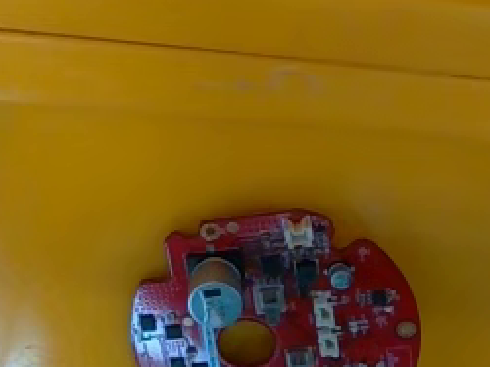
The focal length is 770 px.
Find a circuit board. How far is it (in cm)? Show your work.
Location: (336, 336)
Opposite edges: (132, 329), (420, 335)
Size in the image = sqrt((420 - 132)^2 + (335 - 329)^2) = 288 px
Real size: about 9.1 cm
Depth = focal length * real size / size in the image = 770 * 9.1 / 288 = 24.3 cm
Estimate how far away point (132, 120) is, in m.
0.23
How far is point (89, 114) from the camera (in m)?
0.23
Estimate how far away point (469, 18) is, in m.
0.16
